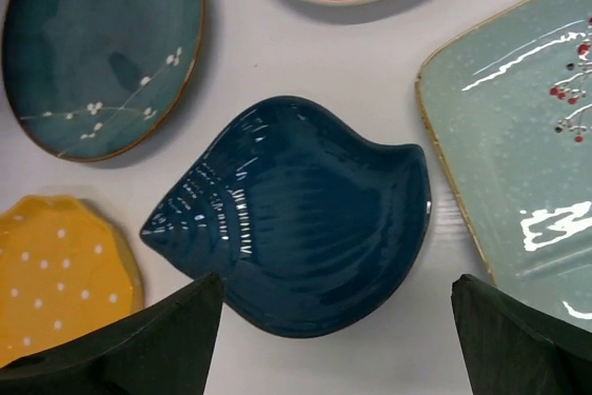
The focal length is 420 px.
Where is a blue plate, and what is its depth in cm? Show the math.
Position in the image: (308, 213)
Edge pixels: (212, 144), (400, 283)
Apparent size = √((400 - 212)² + (283 - 144)²) = 234 px
Real size ≈ 15.7 cm
Depth = focal length × real size / apparent size = 420 × 15.7 / 234 = 28.2 cm
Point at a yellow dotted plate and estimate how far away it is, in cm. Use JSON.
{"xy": [68, 271], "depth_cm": 36.1}
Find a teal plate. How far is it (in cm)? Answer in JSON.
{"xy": [546, 102], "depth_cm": 25.2}
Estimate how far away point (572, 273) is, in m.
0.24
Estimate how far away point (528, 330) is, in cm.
9.2
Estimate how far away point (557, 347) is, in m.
0.08
